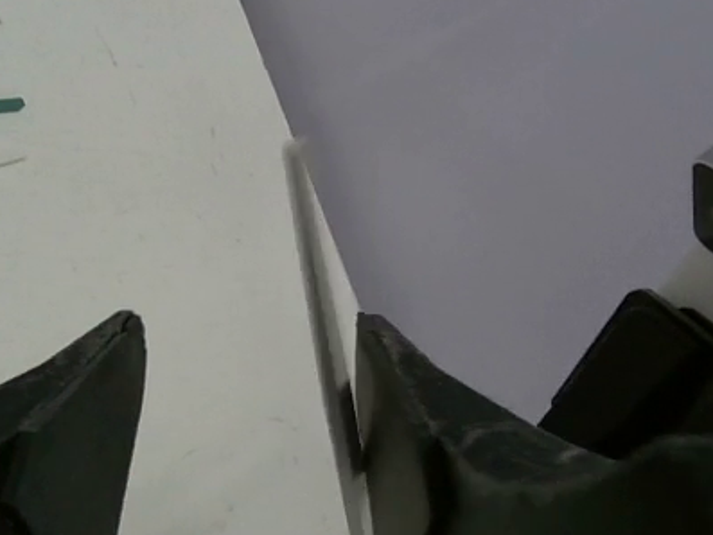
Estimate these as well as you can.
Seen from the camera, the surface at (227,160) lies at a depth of 0.658 metres.
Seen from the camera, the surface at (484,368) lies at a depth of 0.827 metres.
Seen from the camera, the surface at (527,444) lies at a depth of 0.082 metres.
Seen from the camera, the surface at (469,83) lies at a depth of 0.794 metres.
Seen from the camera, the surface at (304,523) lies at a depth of 0.577 metres.
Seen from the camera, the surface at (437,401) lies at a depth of 0.096 metres.
